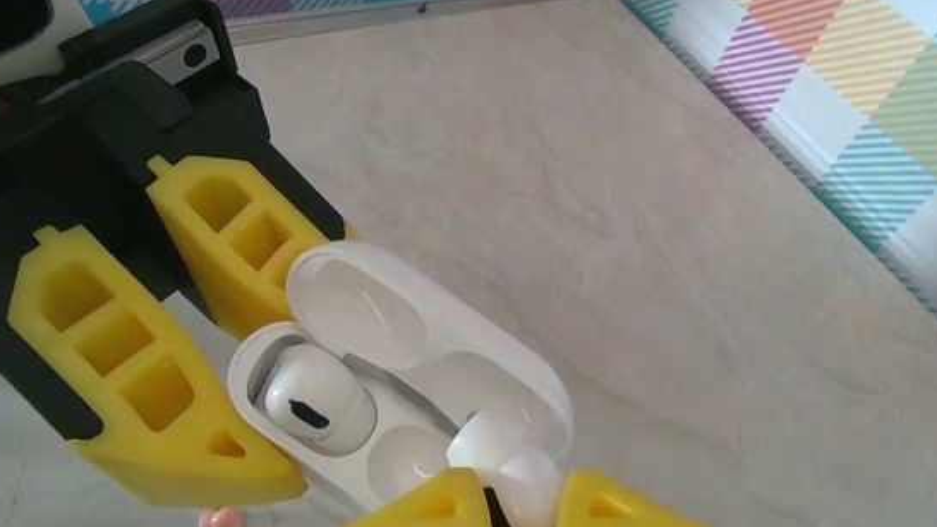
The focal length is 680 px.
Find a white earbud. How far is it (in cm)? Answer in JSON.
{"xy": [313, 395], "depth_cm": 11.4}
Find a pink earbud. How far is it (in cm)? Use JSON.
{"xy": [225, 519], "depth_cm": 36.3}
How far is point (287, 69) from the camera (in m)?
0.614
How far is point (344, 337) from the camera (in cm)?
12.4
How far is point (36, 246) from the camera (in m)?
0.118
